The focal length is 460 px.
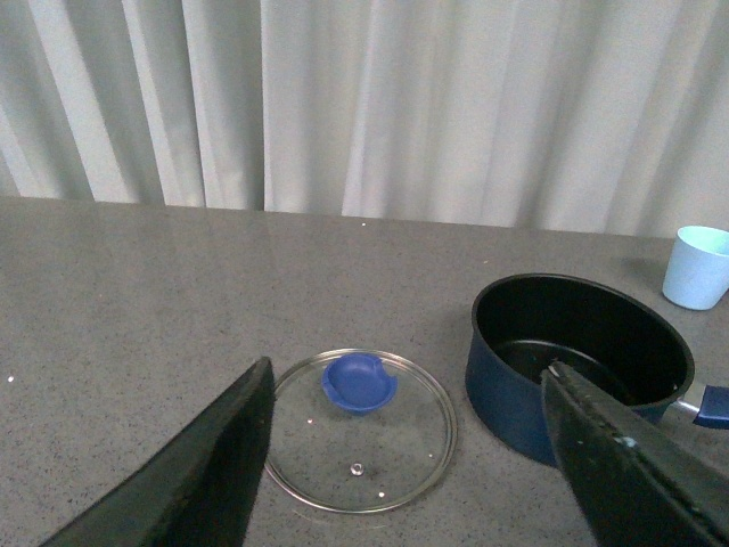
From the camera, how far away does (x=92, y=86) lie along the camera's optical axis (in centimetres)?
65.7

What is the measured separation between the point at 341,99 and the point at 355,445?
49.0 centimetres

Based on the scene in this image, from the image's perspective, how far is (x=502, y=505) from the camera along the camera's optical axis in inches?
12.94

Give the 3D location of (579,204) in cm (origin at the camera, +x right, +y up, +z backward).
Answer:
(33.2, 11.7, -69.6)

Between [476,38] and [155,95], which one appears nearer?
[476,38]

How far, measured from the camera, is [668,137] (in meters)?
0.656

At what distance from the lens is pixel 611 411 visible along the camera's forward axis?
0.079 m

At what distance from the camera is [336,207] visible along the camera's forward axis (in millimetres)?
753

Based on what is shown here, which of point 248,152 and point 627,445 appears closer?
point 627,445

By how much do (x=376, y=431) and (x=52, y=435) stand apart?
267mm

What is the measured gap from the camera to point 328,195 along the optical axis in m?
0.747

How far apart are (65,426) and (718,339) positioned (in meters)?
0.663

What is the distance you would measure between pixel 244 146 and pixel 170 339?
0.350 metres

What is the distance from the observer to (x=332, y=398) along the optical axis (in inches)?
13.53

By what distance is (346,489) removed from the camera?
0.336 metres

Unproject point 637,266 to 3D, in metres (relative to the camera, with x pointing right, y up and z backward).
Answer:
(0.386, 0.020, -0.637)

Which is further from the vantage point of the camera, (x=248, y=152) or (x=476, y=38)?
(x=248, y=152)

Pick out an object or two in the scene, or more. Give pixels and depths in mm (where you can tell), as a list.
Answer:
- pot (575, 359)
- lid (359, 427): 384 mm
